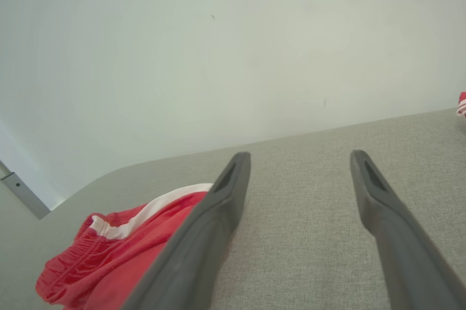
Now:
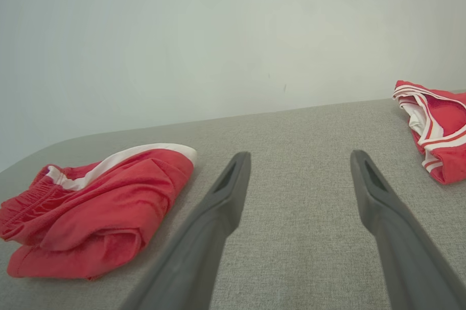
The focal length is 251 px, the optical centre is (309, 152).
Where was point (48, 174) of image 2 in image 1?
[92, 226]
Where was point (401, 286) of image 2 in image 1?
on the gripper
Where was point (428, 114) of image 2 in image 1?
out of view
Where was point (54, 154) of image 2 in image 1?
[106, 186]
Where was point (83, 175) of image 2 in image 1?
[127, 221]
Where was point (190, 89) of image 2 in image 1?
[229, 113]
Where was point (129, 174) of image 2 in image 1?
[171, 225]
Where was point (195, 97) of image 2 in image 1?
[234, 119]
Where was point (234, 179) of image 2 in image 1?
on the gripper
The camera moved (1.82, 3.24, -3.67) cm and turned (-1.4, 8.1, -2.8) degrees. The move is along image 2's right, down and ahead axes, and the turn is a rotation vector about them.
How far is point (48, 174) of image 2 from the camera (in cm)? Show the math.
Same point in image 1: (92, 226)
Lens distortion: too large to triangulate
Depth by eye: about 24.8 cm
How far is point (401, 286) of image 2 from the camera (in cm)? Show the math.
Same point in image 1: it moves with the camera, so can't triangulate
Depth by eye: about 6.2 cm
